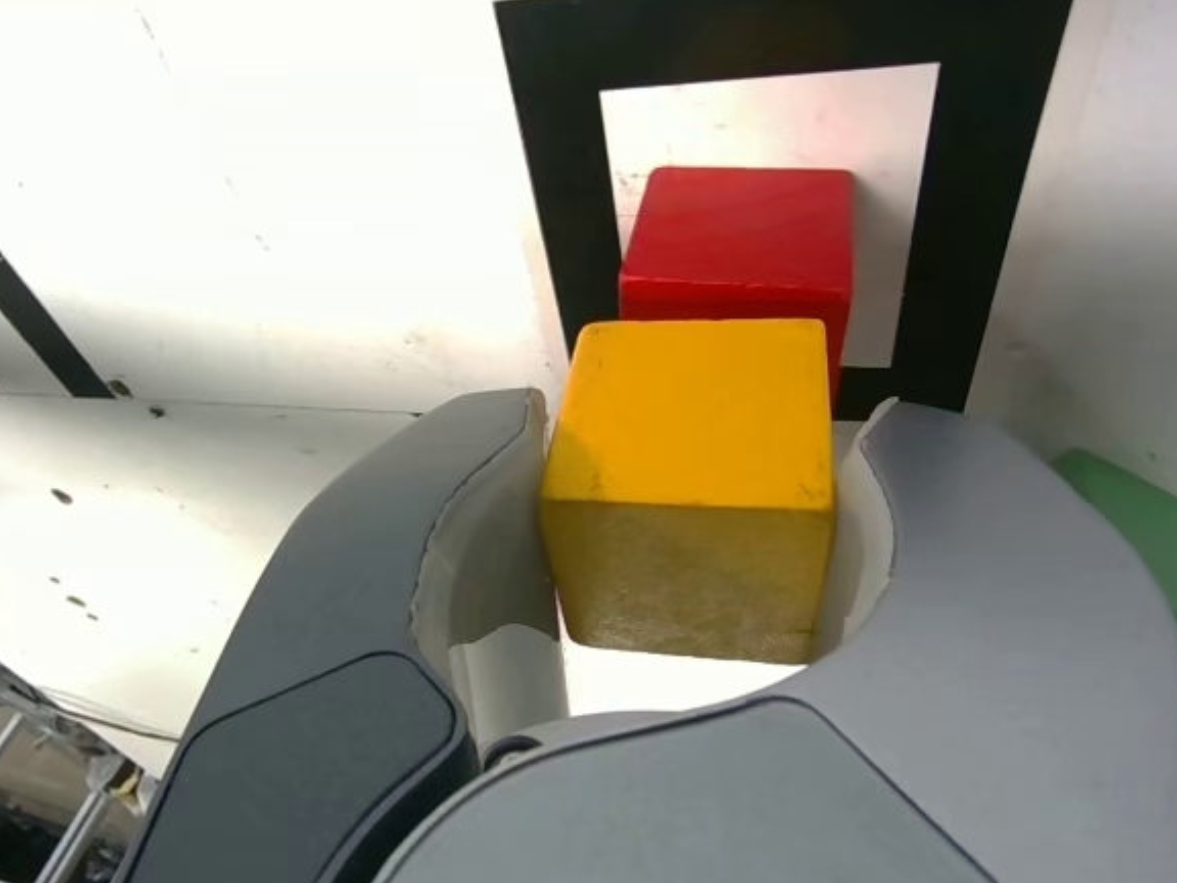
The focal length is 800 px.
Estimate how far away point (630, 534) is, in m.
0.11
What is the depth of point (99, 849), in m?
4.00
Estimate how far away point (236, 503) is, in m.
0.31
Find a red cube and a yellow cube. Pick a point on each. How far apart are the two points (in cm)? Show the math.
Red cube: pixel (734, 244), depth ≈ 14.5 cm
Yellow cube: pixel (687, 491), depth ≈ 10.2 cm
Gap in the image plane ≈ 4.7 cm
Depth gap = 14.5 − 10.2 = 4.3 cm
Straight-line distance = √(gap in the image plane² + depth gap²) = √(4.7² + 4.3²) = 6.4 cm
